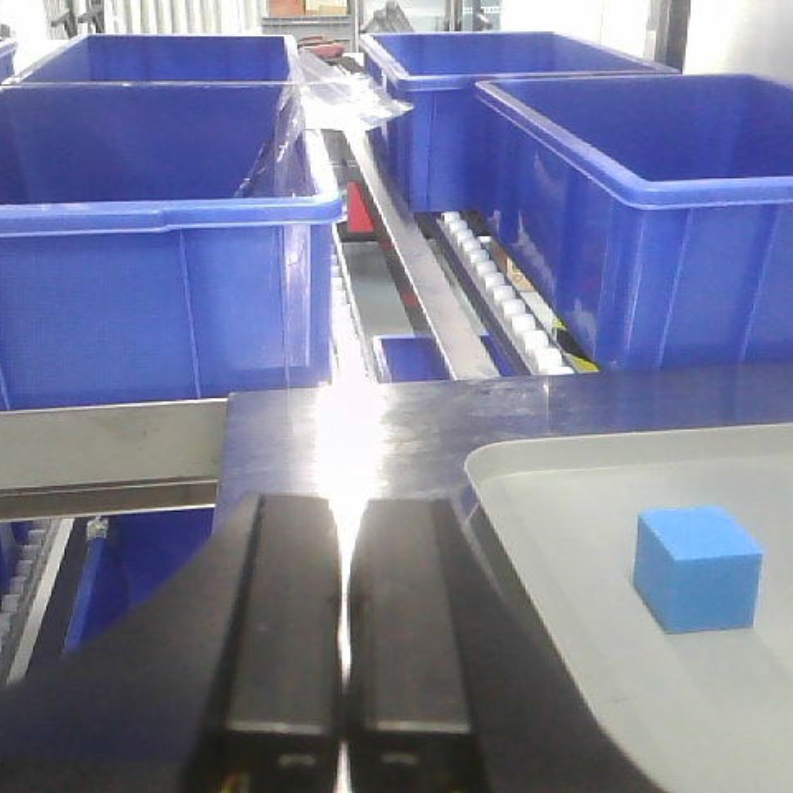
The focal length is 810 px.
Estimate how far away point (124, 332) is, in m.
0.57
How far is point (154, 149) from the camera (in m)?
0.94
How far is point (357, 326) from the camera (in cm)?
73.5
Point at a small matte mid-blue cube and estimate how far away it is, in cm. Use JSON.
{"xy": [698, 562], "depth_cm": 31.4}
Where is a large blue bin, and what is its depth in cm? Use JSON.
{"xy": [430, 147], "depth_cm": 99.9}
